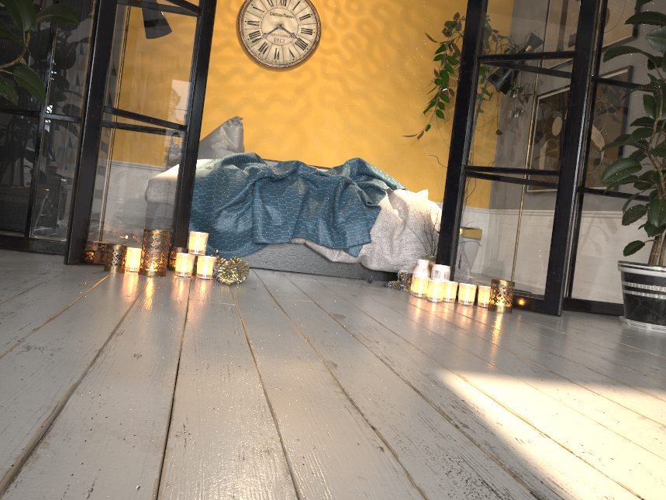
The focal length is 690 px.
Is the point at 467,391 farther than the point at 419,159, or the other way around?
the point at 419,159

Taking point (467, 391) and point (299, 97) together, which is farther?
point (299, 97)

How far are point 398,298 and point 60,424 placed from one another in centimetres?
235

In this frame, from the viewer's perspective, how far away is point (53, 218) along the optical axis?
314 cm

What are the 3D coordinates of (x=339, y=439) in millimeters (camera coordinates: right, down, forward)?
(10, 276, 1017)

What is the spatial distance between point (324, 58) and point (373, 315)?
158 inches

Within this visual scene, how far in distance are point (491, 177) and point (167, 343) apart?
223cm

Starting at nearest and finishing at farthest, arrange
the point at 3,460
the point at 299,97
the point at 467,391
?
1. the point at 3,460
2. the point at 467,391
3. the point at 299,97

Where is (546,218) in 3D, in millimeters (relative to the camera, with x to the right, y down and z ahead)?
(990, -145, 3208)

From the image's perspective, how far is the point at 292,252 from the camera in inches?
152

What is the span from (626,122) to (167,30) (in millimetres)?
2397

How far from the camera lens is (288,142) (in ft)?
19.6

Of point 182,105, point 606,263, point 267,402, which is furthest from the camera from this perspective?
point 606,263

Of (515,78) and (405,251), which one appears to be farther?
(405,251)

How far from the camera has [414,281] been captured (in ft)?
10.9

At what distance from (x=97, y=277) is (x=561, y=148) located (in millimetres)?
2114

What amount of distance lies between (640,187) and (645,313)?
657mm

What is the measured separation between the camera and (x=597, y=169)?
3629 mm

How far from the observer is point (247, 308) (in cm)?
222

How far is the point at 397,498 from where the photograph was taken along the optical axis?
83cm

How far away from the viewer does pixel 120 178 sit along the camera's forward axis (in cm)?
289

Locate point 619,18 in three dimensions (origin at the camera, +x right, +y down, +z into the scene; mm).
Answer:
(1506, -1214, 3599)

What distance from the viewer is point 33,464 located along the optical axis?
2.60ft
